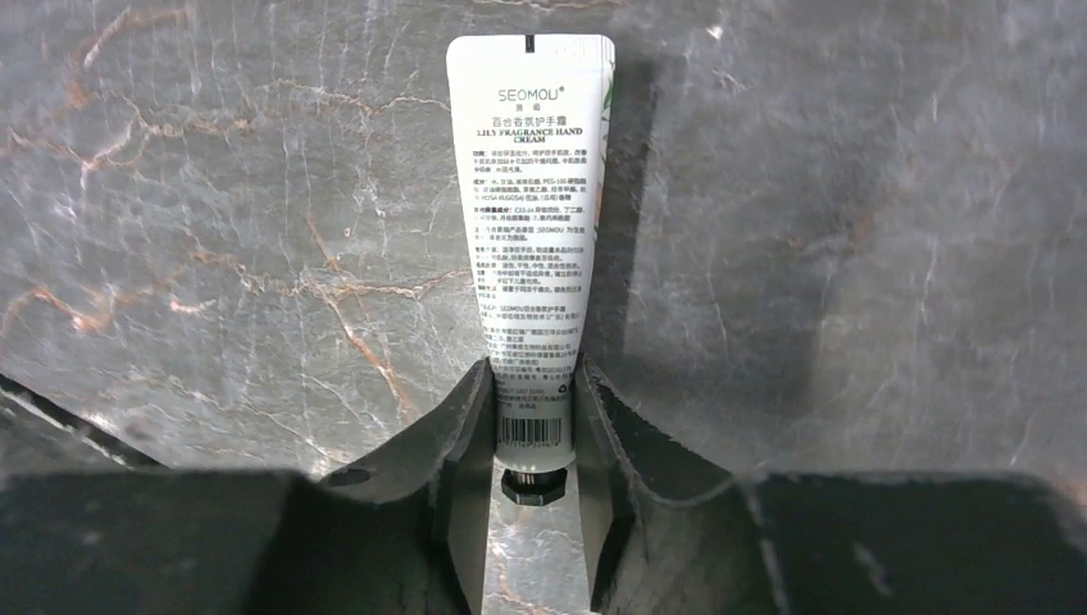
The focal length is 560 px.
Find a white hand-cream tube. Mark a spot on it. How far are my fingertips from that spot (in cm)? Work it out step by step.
Where the fingertips would meet: at (534, 371), depth ~ 15.0 cm
White hand-cream tube: at (530, 82), depth ~ 12.0 cm
Forward = object depth - fingertip depth = 12.0 - 15.0 = -3.0 cm
Right of the fingertips ~ -0.1 cm
Down from the fingertips ~ -6.6 cm
Distance = sqrt(forward**2 + right**2 + down**2) = sqrt((-3.0)**2 + (-0.1)**2 + (-6.6)**2) = 7.3 cm
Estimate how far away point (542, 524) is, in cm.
16.6
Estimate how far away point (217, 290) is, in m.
0.201
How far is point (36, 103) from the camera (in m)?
0.222
